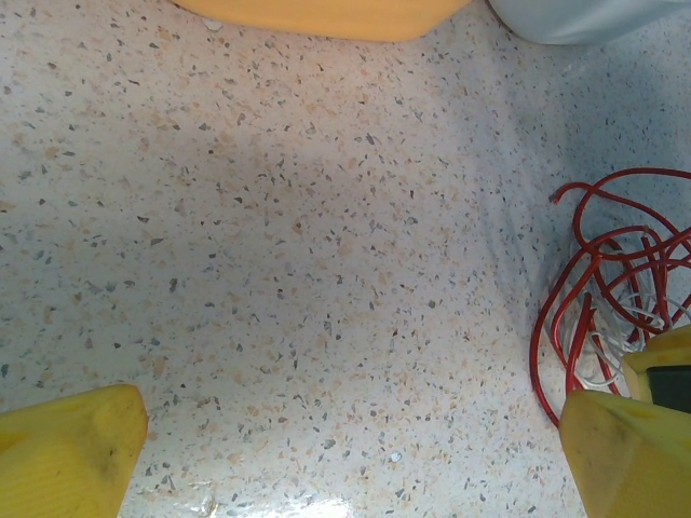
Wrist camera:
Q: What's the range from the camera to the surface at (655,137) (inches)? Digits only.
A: 12.1
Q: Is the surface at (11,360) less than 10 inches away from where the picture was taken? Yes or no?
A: Yes
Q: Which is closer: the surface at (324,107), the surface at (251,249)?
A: surface at (251,249)
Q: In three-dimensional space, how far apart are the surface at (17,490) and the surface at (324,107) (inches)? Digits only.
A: 5.7
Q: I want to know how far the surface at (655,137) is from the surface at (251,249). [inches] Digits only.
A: 12.6
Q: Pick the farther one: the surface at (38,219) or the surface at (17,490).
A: surface at (38,219)
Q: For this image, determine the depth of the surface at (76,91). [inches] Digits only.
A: 4.8
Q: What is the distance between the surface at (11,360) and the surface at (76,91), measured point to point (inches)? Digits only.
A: 3.1
